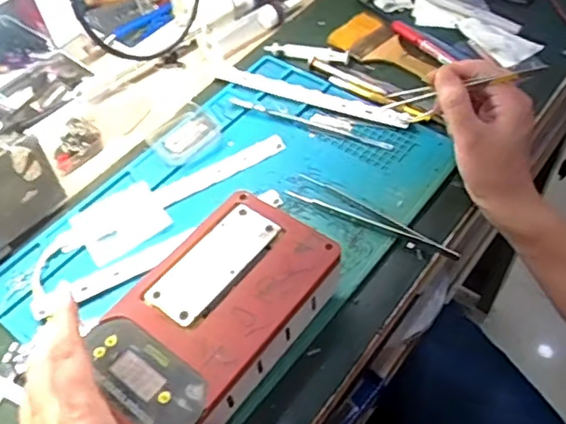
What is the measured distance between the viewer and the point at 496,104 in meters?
0.45

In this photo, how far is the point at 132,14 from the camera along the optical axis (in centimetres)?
71.2

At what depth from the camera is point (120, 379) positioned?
36.7 centimetres

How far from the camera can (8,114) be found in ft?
2.01

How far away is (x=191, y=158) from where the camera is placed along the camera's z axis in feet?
1.81

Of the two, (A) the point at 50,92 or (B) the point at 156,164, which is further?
(A) the point at 50,92

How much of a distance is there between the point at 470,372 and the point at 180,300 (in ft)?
1.25

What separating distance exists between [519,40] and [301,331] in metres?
0.40

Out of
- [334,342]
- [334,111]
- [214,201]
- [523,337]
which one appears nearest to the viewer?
[334,342]

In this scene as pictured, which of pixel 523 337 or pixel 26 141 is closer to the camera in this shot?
pixel 26 141

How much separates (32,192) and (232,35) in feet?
0.96

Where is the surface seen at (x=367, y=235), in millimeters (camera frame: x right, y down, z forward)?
(69, 19, 482)

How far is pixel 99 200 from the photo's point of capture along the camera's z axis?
0.52 metres

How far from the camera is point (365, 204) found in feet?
1.64

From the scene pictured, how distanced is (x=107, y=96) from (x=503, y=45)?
16.34 inches

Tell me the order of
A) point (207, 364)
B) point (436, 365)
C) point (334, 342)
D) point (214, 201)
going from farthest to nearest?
1. point (436, 365)
2. point (214, 201)
3. point (334, 342)
4. point (207, 364)

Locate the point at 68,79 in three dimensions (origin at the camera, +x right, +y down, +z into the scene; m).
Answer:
(-0.240, -0.148, 0.657)

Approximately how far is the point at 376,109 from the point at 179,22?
0.25 meters

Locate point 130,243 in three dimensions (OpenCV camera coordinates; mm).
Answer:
(-130, 27, 500)

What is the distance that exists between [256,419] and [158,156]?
264 mm

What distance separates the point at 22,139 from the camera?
47.5cm

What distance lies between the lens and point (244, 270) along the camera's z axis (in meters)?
0.41

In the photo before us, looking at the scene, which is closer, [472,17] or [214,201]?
[214,201]
